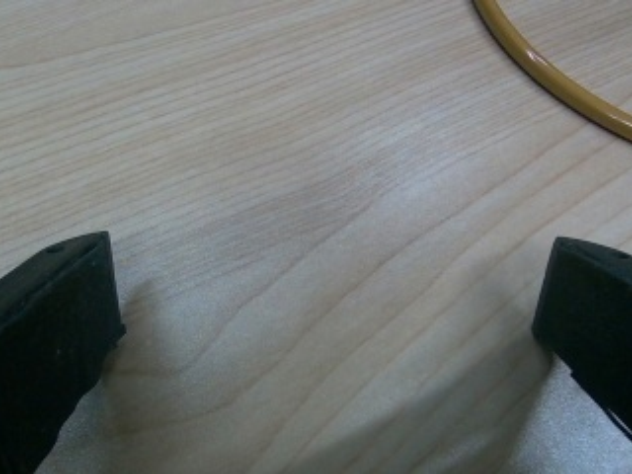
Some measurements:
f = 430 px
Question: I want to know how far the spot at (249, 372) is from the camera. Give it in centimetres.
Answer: Estimated at 9.4 centimetres.

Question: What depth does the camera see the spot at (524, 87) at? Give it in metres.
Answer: That's 0.133 metres.

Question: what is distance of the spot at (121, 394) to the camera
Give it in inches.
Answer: I'd estimate 3.5 inches.

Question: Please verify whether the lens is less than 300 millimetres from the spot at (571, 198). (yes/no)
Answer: Yes

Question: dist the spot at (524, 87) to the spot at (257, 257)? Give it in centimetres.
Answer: Around 9.6 centimetres, point to point.

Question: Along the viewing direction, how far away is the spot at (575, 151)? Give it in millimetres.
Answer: Looks like 124 millimetres.

